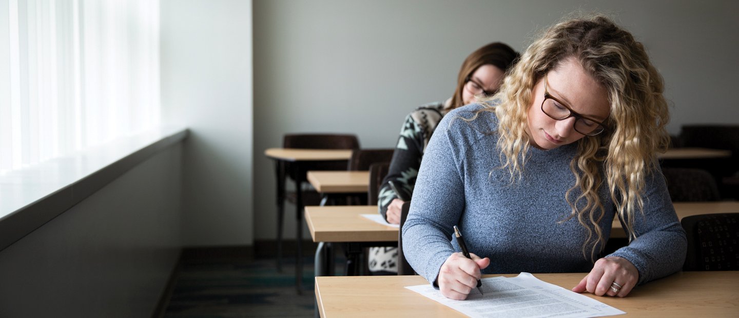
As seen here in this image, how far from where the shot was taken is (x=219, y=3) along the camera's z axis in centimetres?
453

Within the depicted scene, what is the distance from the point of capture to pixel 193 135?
460 centimetres

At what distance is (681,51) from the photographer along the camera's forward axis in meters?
5.61

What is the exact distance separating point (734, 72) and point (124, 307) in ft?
17.8

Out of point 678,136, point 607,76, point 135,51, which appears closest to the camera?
point 607,76

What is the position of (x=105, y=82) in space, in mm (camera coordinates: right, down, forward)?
(-1137, -331, 2814)

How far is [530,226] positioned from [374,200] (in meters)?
1.17

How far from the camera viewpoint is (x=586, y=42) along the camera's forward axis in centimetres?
142

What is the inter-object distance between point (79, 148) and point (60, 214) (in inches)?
38.0

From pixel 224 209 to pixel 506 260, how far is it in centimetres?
346

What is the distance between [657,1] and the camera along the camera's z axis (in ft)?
18.1

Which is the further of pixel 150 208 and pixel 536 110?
pixel 150 208

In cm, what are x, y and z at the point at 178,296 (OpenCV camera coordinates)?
(-109, 79, 373)

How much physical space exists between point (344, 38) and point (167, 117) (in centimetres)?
147

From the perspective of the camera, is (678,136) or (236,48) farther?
(678,136)

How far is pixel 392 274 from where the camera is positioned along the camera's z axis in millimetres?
2439

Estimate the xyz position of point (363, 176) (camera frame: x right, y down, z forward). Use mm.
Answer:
(-33, 89, 3363)

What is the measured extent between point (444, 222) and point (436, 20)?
3908 millimetres

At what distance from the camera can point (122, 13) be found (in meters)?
3.26

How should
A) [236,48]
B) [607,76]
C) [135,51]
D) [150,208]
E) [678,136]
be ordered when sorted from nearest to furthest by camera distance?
[607,76]
[150,208]
[135,51]
[236,48]
[678,136]

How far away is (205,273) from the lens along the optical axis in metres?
4.30

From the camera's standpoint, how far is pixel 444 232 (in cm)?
152

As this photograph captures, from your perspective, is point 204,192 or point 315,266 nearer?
point 315,266
